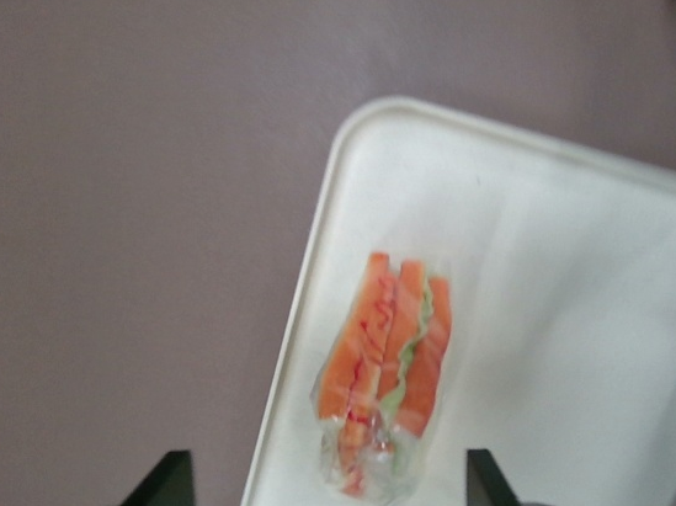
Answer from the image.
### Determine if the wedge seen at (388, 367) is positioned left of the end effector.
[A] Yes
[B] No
[B]

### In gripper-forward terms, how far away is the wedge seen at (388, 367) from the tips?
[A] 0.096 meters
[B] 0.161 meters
[A]

